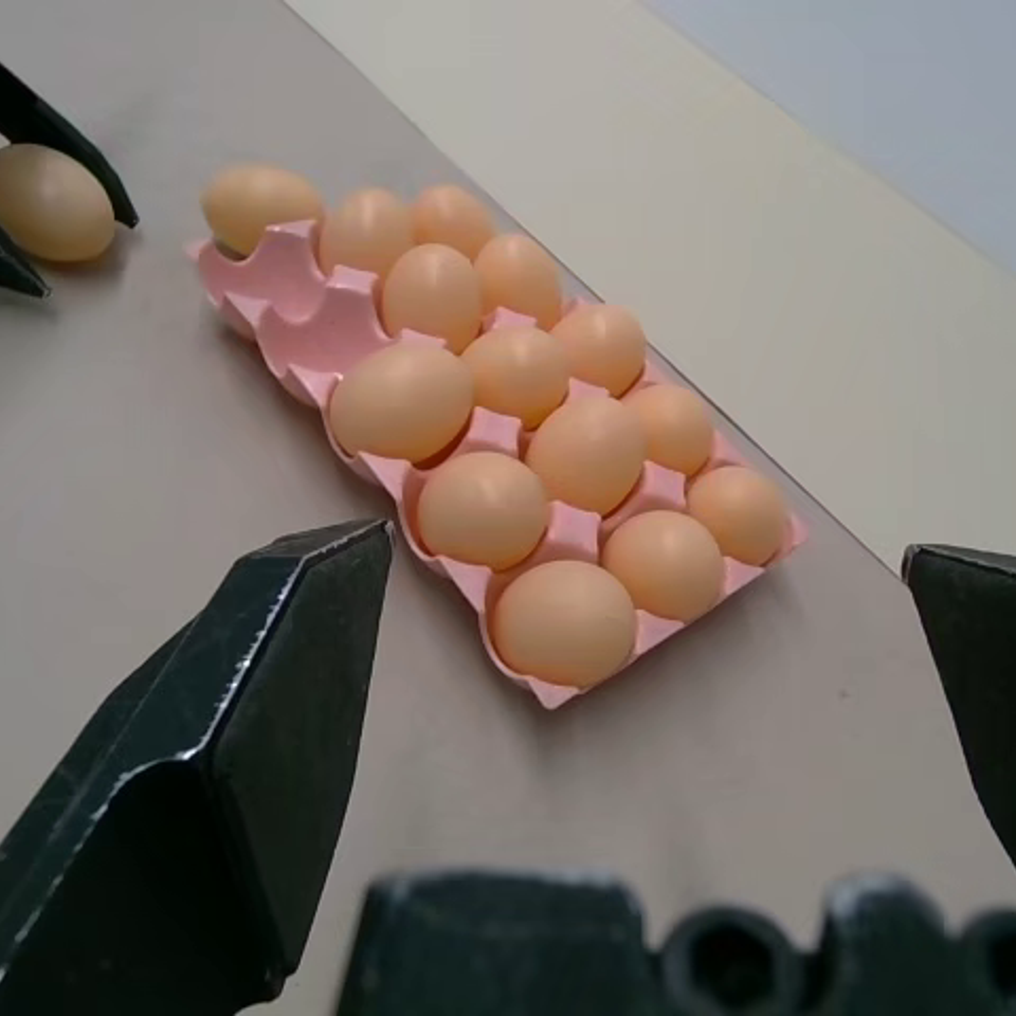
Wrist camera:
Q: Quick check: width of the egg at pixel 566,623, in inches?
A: Width-wise, the egg at pixel 566,623 comes in at 1.7 in.
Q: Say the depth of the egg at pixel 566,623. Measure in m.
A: The egg at pixel 566,623 lies at roughly 0.241 m from the camera.
